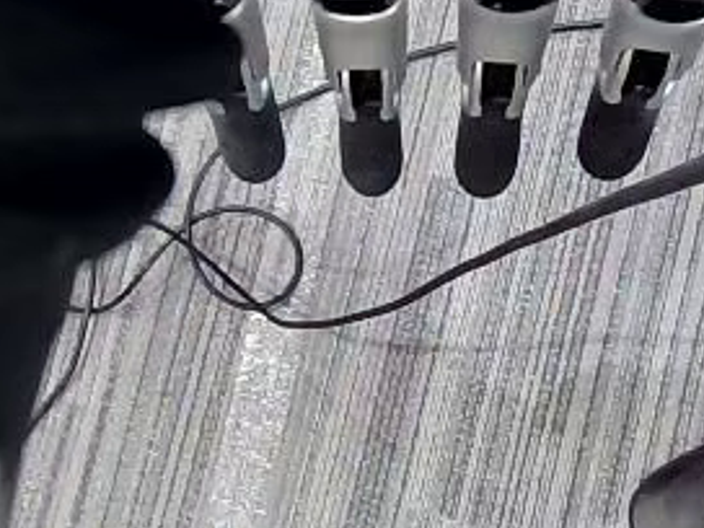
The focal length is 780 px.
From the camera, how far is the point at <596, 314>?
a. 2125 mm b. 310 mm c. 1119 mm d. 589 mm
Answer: d
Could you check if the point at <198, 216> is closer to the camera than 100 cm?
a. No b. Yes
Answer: b
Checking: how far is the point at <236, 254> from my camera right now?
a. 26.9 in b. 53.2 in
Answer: a
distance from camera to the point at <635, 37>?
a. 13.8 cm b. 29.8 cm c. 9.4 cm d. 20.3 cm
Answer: a
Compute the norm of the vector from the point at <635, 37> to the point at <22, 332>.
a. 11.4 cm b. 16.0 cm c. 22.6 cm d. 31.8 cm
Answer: a
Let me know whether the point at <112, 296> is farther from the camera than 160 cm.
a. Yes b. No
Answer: b
